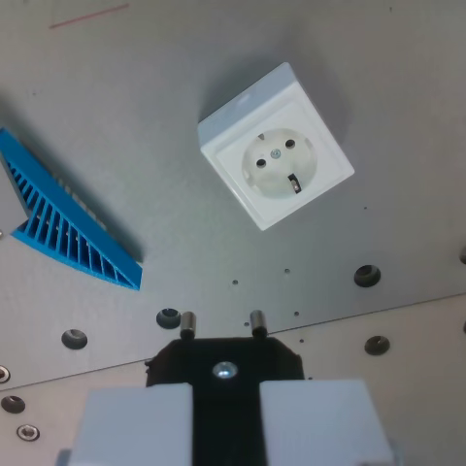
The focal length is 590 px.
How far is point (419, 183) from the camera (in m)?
0.364
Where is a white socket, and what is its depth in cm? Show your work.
Location: (269, 145)
Endpoints: (238, 96), (306, 203)
Size in the image = √((306 − 238)² + (203 − 96)²) = 127 px
Physical size ≈ 7.0 cm
Distance = focal length × physical size ÷ size in the image = 590 × 7.0 ÷ 127 = 32.5 cm
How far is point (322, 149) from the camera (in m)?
0.305
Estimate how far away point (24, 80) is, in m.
0.338
